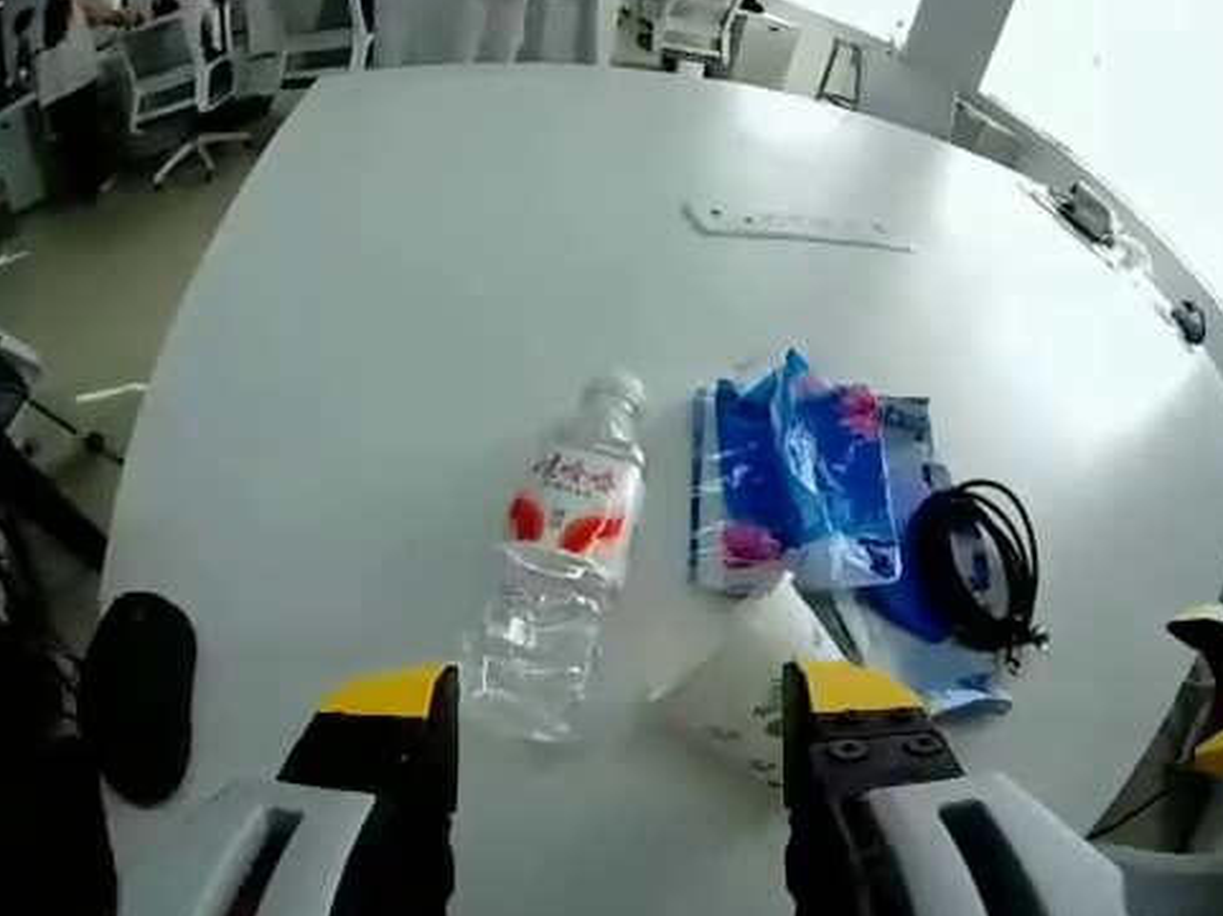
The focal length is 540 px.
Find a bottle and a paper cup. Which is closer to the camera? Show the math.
Bottle: at (573, 512), depth ~ 19.6 cm
Paper cup: at (725, 706), depth ~ 16.6 cm
Comparison: 16.6 < 19.6
Closer: paper cup
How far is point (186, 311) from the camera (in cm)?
29.4
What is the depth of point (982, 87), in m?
1.896
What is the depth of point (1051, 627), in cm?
25.4
